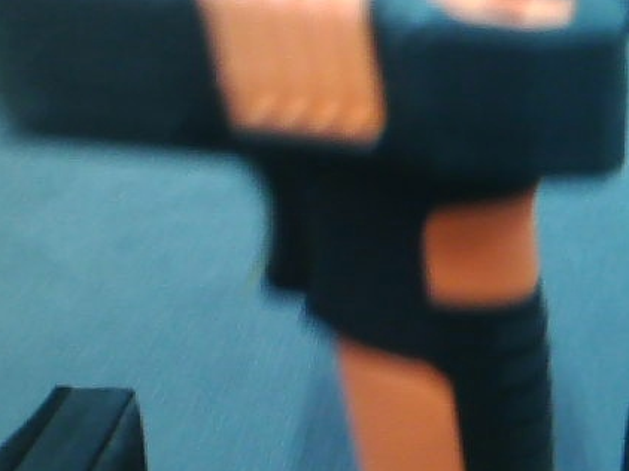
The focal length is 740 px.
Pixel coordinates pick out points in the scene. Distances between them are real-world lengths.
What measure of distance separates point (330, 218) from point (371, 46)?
3.6cm

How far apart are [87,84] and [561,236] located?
30.3cm

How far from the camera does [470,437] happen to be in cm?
14.7

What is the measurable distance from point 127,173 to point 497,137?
0.453 metres

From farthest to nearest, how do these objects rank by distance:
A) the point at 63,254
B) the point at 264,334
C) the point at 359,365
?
the point at 63,254 > the point at 264,334 > the point at 359,365

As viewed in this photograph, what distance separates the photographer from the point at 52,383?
319 mm

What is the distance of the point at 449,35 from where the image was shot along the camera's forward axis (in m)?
0.103

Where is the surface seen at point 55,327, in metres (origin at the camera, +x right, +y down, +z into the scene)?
(-0.120, 0.043, 0.359)

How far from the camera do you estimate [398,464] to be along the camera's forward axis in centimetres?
15.5

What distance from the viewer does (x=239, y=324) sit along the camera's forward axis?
33.8 cm

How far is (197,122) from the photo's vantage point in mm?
116

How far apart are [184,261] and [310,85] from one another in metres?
0.303

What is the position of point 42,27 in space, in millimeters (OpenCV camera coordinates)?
(-38, -29, 107)

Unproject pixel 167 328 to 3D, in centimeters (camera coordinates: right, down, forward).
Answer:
(-6.6, 4.3, 34.4)

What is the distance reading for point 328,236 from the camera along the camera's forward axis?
0.448 feet

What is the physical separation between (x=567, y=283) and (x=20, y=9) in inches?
10.87

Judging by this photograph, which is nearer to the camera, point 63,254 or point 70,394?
point 70,394

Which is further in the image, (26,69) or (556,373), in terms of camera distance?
(556,373)

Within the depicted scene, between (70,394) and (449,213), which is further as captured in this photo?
(449,213)

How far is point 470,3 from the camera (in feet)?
0.324

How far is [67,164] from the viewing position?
1.864 ft

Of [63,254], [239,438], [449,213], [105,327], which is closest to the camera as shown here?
[449,213]
